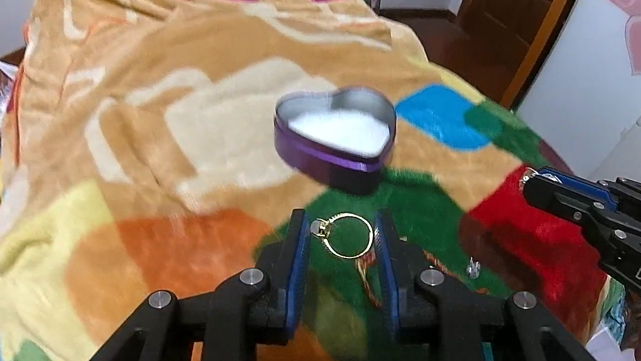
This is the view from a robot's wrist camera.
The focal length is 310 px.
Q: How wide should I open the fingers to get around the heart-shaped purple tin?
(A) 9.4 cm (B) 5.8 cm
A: A
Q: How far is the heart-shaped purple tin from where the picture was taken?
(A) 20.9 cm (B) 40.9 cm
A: A
